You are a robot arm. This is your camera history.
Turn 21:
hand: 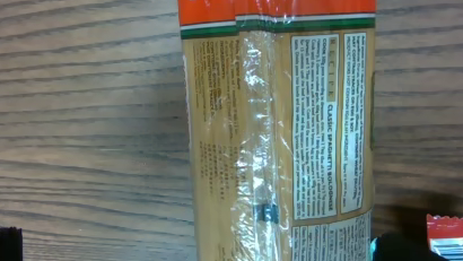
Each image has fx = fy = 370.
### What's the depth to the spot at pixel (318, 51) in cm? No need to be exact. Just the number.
14

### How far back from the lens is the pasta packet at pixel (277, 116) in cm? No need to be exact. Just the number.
15

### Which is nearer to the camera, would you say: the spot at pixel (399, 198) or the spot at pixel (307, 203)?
spot at pixel (307, 203)

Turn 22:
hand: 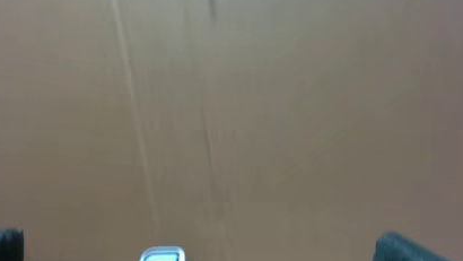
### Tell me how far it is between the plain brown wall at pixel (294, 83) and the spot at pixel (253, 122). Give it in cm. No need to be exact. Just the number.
10

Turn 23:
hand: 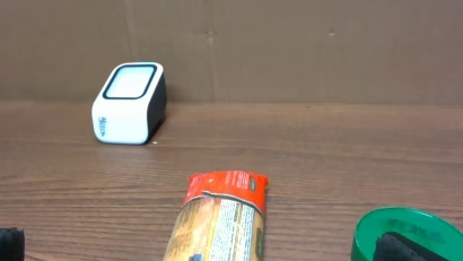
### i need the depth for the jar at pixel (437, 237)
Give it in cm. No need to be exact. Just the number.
24

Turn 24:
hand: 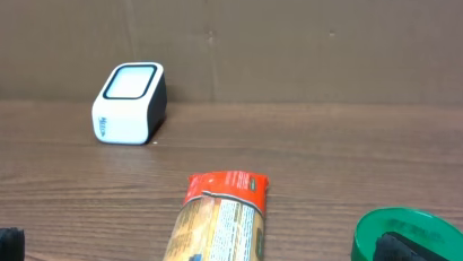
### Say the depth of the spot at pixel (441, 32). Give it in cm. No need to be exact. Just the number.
53

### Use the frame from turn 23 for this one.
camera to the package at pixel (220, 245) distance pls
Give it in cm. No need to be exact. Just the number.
30

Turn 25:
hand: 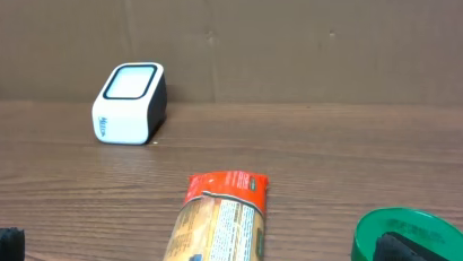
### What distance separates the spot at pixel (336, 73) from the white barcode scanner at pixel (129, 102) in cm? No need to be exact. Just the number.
32

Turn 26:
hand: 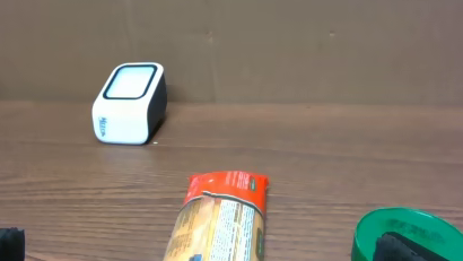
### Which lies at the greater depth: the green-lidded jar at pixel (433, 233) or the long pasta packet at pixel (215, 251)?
long pasta packet

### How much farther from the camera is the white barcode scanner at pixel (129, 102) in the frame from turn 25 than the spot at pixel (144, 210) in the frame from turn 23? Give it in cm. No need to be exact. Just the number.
12

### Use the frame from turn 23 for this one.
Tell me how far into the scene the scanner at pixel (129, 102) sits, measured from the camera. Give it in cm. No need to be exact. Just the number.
52

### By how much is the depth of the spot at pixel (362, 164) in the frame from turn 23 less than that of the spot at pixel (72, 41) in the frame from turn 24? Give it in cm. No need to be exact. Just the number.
20

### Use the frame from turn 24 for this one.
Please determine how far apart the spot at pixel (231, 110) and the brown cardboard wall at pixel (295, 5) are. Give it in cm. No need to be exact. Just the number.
19

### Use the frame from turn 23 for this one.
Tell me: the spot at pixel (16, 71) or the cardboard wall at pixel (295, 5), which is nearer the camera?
cardboard wall at pixel (295, 5)

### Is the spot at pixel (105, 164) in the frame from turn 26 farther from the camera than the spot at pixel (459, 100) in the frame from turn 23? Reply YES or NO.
NO.

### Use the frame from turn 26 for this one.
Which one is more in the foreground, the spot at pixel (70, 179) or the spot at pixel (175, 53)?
spot at pixel (70, 179)

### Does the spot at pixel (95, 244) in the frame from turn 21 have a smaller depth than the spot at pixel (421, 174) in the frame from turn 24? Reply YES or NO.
YES.

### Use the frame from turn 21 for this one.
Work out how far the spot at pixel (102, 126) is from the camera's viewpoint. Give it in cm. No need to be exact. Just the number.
19

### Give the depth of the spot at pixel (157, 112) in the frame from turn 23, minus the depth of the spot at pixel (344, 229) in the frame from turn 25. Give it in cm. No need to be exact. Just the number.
20

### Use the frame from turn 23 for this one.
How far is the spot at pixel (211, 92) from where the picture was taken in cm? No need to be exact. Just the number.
65

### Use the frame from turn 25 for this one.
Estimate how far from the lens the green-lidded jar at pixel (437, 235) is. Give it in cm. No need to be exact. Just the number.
24

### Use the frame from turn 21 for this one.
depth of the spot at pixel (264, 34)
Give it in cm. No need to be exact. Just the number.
14

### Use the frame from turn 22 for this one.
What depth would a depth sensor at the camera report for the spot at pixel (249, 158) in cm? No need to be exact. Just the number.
70

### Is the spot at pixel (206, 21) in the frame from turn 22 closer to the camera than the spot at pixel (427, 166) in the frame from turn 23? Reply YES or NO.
NO.

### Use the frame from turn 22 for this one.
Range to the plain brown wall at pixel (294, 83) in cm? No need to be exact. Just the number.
65

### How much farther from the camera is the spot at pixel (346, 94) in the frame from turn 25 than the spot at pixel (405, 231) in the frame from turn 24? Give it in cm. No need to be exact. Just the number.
36

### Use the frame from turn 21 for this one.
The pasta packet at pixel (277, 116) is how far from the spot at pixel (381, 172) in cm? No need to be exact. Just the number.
8

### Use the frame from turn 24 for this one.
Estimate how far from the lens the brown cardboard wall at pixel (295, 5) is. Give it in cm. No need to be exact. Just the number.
55

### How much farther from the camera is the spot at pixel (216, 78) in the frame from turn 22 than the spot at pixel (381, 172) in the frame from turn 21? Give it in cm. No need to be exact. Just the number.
49

